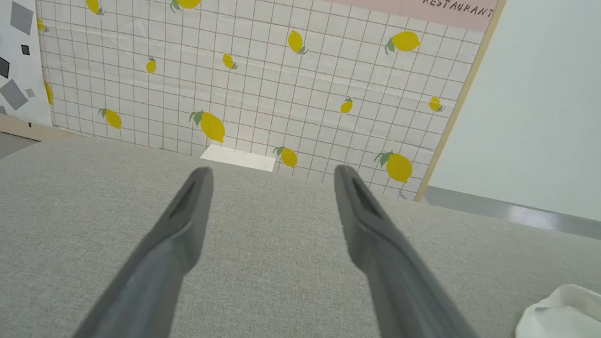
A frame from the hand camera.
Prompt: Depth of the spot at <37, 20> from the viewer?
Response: It's 81.1 centimetres away.

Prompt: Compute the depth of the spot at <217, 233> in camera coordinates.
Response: Close to 32.2 centimetres.

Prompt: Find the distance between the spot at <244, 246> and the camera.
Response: 31.6 centimetres or so.

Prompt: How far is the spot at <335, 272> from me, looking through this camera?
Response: 31.6 centimetres, roughly.

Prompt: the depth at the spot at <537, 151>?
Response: 112.7 centimetres from the camera.

